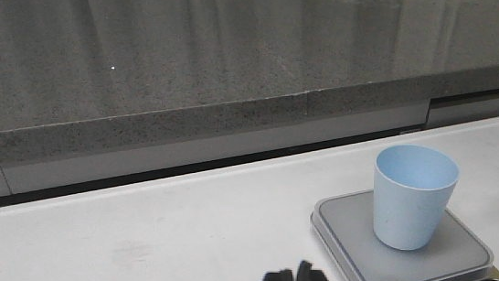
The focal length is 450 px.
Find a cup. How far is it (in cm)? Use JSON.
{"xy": [413, 197], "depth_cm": 38.8}
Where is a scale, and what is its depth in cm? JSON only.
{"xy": [421, 272], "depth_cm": 41.7}
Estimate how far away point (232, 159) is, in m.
0.624
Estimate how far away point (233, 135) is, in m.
0.599
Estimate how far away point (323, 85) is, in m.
0.603
